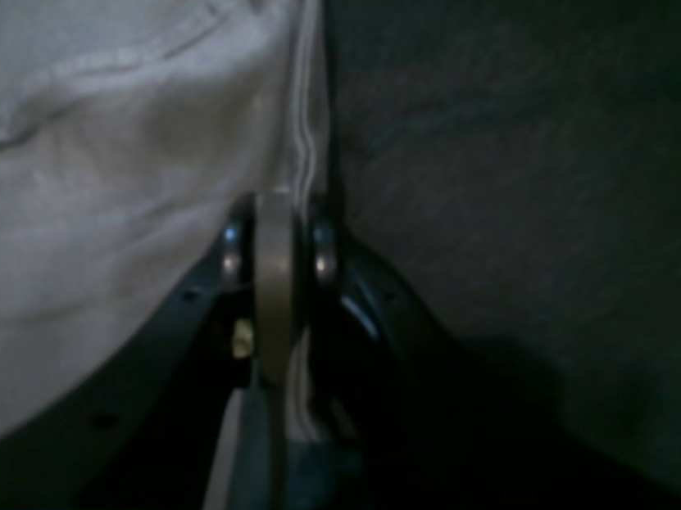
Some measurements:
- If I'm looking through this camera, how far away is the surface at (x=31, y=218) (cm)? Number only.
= 12.0
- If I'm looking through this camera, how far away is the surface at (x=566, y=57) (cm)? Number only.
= 12.3
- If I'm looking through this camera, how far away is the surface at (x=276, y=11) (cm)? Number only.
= 12.1
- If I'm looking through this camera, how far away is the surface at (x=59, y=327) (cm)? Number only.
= 11.9
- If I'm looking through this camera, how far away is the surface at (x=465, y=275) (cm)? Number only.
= 12.1
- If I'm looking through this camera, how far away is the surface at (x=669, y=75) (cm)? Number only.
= 12.1
